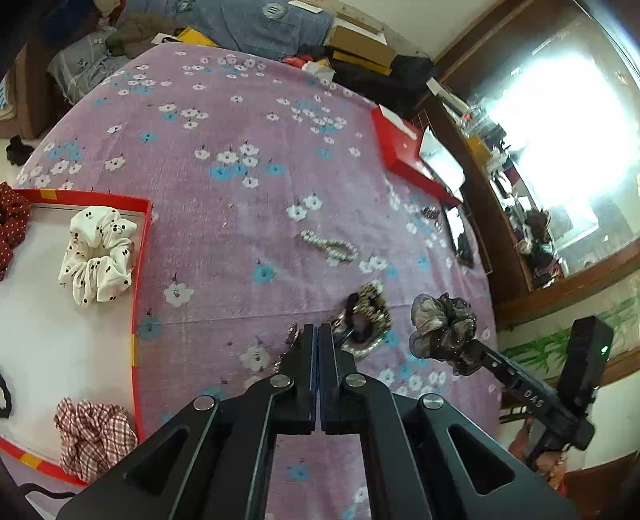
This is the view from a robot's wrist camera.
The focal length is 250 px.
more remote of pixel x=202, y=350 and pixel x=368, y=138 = pixel x=368, y=138
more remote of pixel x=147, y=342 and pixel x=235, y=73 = pixel x=235, y=73
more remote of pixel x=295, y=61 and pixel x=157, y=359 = pixel x=295, y=61
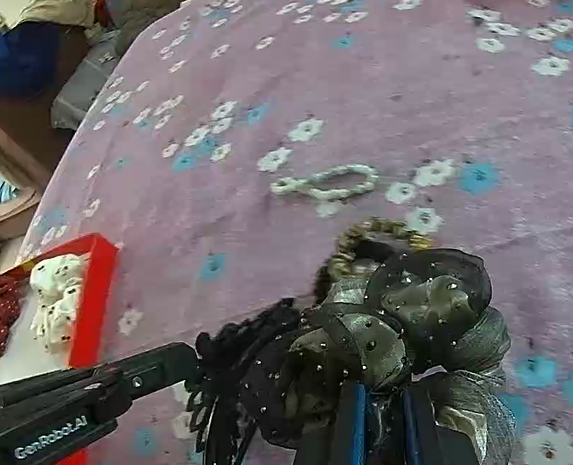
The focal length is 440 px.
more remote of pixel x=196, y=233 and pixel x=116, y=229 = pixel x=116, y=229
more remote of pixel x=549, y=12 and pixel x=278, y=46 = pixel x=278, y=46
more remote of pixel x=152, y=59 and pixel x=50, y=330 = pixel x=152, y=59
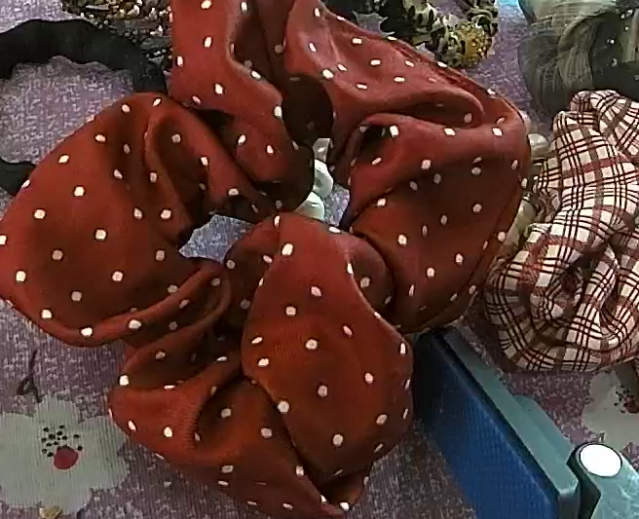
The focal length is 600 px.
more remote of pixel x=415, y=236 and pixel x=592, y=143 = pixel x=592, y=143
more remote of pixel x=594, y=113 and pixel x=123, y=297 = pixel x=594, y=113
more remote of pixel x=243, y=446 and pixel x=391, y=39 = pixel x=391, y=39
